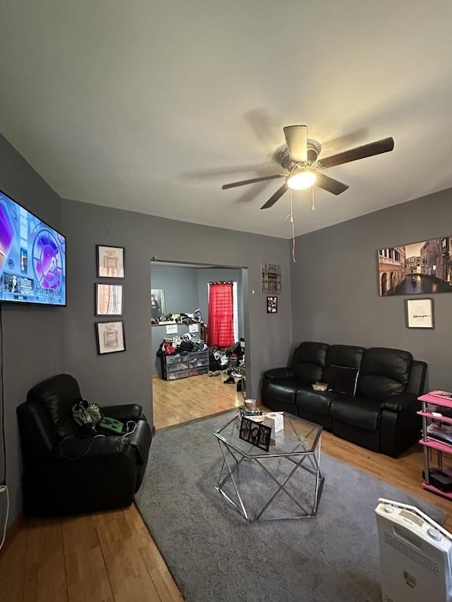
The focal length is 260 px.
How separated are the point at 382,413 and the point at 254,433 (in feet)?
5.02

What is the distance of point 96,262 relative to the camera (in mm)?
3038

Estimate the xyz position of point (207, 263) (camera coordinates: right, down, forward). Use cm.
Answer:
(-27, -53, 393)

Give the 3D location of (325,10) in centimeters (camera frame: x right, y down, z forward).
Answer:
(42, -122, 116)

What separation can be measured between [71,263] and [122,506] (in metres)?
2.36

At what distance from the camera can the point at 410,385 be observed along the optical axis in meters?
2.97

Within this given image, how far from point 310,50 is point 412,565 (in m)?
2.39

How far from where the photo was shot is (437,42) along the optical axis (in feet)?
4.22

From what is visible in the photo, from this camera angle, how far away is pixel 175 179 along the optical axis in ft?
8.34

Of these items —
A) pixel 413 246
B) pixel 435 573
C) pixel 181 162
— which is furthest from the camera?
pixel 413 246

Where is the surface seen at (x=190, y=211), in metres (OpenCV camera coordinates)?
(-0.43, -1.10, 3.35)

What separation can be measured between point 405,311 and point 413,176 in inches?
61.0

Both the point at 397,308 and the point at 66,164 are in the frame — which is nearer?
the point at 66,164

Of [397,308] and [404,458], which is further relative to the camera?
[397,308]

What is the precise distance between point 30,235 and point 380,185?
10.6 ft

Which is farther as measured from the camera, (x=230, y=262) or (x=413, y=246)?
(x=230, y=262)

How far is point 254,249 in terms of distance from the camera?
434 centimetres

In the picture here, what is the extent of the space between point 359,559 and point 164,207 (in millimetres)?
3521

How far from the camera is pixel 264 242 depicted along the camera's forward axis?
177 inches

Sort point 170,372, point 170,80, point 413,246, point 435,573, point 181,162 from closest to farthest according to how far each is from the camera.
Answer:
point 435,573 → point 170,80 → point 181,162 → point 413,246 → point 170,372

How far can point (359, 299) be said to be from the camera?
12.3ft

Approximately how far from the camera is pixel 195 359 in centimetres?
618

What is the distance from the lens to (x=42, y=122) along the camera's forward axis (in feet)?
5.87
